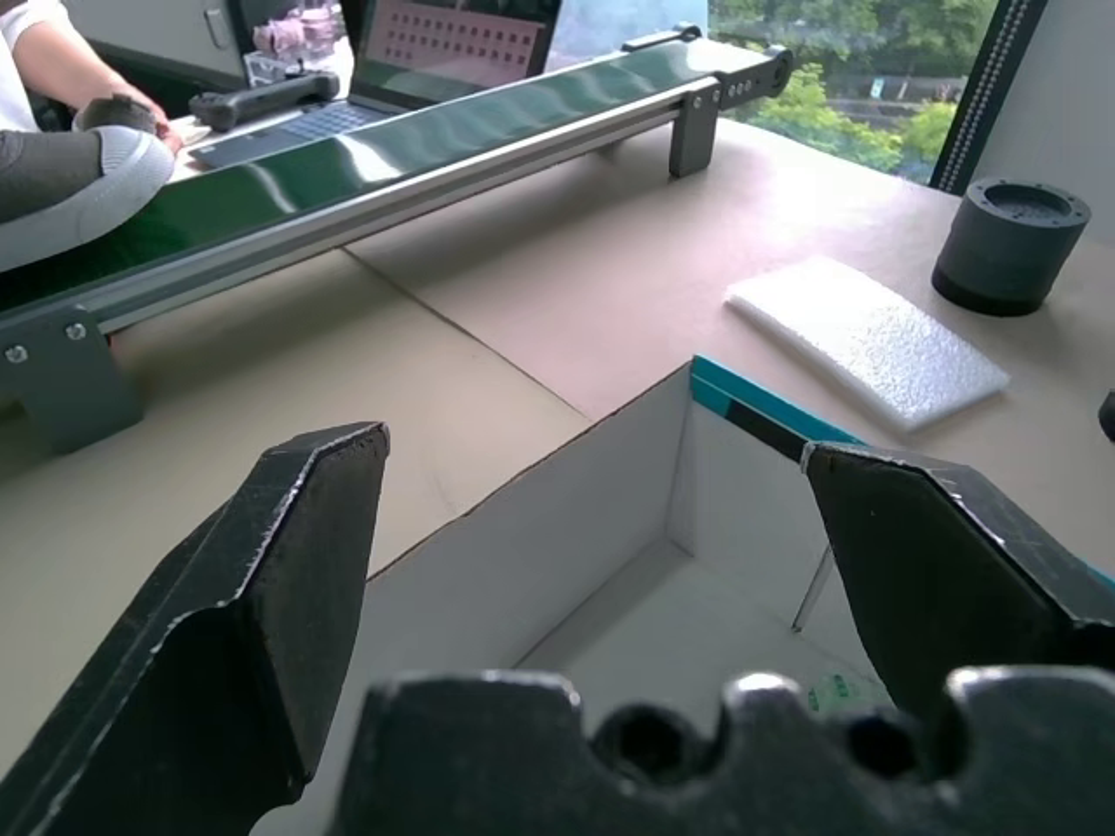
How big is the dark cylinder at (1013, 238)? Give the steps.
Real size: about 8.8 cm
Edge pixels: (981, 313), (1037, 183)
Apparent size = sqrt((1037 - 981)^2 + (313 - 183)^2) = 142 px
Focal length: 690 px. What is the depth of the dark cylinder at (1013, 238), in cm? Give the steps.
Depth = focal length * real size / apparent size = 690 * 8.8 / 142 = 42.8 cm
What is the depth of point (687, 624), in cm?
26.5
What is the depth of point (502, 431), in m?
0.344
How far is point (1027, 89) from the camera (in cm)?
75.1
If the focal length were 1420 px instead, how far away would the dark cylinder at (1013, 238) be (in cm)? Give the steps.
Depth = focal length * real size / apparent size = 1420 * 8.8 / 142 = 88.0 cm
